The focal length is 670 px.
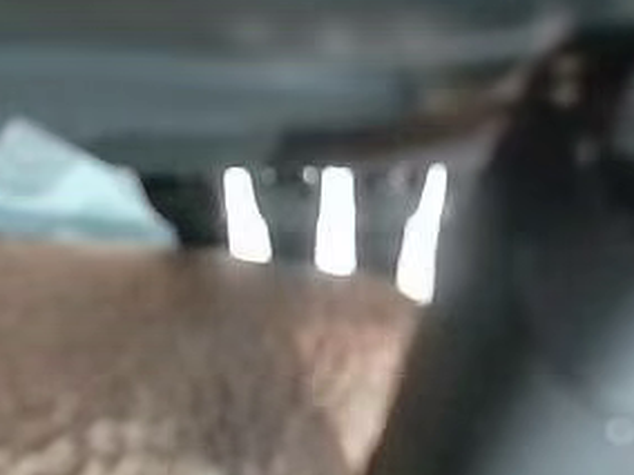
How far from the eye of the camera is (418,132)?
0.067 m

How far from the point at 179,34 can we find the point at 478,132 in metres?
0.028

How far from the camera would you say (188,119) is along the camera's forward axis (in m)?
0.068

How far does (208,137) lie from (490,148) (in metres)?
0.027

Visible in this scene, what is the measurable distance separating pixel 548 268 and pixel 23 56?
0.046m

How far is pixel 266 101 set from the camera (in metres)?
0.064

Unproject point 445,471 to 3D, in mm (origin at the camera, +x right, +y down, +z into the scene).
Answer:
(13, 23, 62)

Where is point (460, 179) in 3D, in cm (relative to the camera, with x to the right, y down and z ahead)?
(1.5, -0.6, 7.3)

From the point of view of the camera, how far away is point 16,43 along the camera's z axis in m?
0.059

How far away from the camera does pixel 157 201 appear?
103mm

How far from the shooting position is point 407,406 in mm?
67

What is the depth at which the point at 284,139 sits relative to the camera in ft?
0.227

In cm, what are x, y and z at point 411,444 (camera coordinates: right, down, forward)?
(1.0, 2.1, 6.6)

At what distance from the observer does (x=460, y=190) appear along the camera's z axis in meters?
0.067

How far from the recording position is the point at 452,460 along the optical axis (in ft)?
0.200
